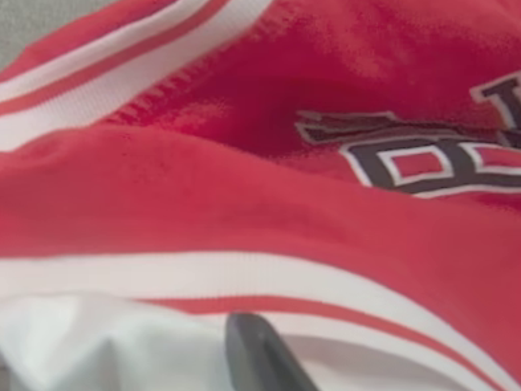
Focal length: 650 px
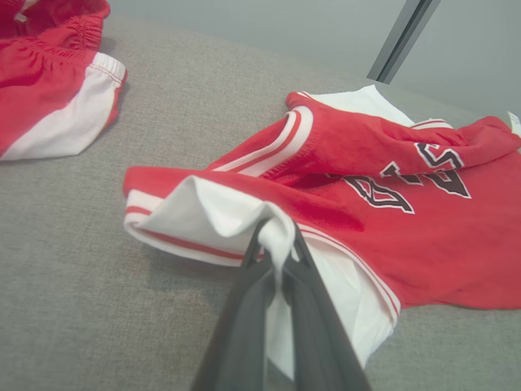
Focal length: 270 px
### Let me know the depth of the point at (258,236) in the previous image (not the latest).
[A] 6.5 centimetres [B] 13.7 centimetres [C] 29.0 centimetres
[B] 13.7 centimetres

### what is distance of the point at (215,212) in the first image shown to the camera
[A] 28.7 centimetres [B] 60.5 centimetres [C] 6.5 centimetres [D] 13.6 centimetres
[D] 13.6 centimetres

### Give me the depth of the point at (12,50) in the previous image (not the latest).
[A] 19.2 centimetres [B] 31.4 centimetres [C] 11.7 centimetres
[A] 19.2 centimetres

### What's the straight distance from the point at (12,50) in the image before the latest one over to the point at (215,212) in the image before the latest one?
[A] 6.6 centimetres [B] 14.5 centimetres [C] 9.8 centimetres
[C] 9.8 centimetres

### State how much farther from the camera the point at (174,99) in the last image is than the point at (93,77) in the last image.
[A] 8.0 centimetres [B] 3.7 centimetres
[B] 3.7 centimetres

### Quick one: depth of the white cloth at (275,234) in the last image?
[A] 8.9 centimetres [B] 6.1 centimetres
[A] 8.9 centimetres

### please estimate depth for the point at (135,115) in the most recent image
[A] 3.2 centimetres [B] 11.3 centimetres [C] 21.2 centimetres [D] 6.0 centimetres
[C] 21.2 centimetres

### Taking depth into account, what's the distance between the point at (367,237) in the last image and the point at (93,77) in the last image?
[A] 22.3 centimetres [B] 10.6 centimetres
[A] 22.3 centimetres

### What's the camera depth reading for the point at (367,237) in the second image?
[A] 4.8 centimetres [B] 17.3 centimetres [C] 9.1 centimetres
[B] 17.3 centimetres

